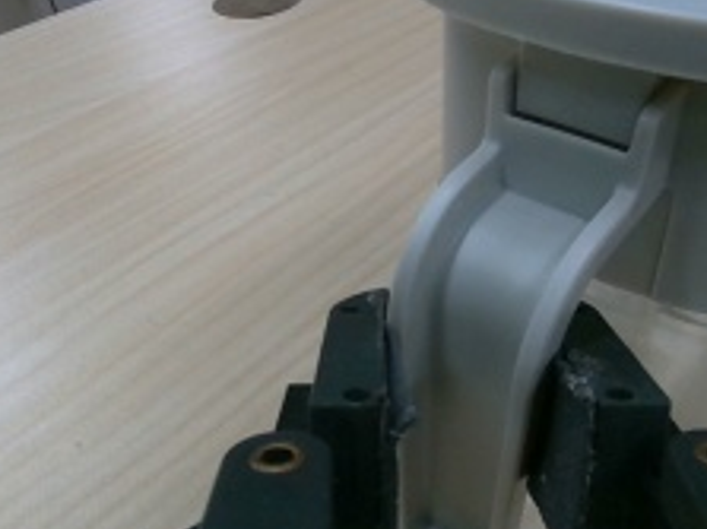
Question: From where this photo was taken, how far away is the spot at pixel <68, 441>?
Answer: 17.7 cm.

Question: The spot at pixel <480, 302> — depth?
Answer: 7.8 cm.

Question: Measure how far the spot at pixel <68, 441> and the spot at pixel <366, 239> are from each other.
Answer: 10.5 cm.

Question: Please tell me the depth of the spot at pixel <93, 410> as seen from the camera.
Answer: 18.3 cm.

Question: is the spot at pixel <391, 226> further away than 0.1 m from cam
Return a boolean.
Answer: True

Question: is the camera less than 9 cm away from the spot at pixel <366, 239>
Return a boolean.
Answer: False

